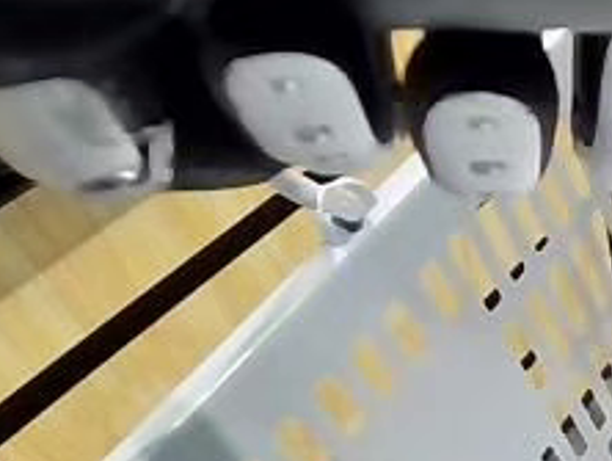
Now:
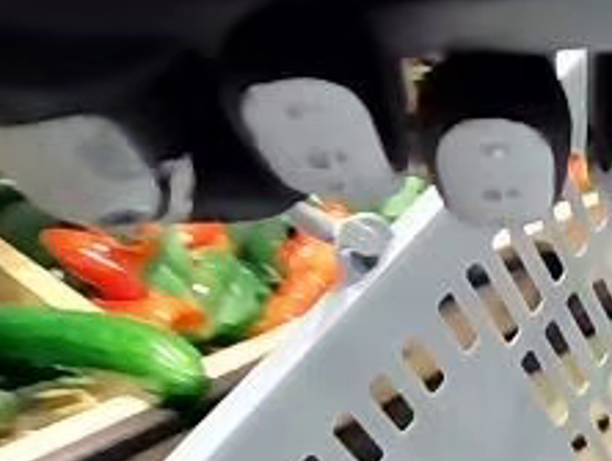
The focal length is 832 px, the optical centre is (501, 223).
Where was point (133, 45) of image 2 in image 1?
on the gripper
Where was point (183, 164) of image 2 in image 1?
on the gripper
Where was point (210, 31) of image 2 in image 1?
on the gripper
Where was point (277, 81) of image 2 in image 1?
moved
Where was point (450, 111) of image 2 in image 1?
on the gripper
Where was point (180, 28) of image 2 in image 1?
on the gripper
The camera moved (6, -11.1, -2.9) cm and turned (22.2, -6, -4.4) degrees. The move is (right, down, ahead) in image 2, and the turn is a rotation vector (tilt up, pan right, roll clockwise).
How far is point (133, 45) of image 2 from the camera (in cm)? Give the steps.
Same point in image 1: it moves with the camera, so can't triangulate
Estimated depth ~ 7.0 cm
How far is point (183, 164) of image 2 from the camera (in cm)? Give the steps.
Same point in image 1: it moves with the camera, so can't triangulate
Estimated depth ~ 8.6 cm
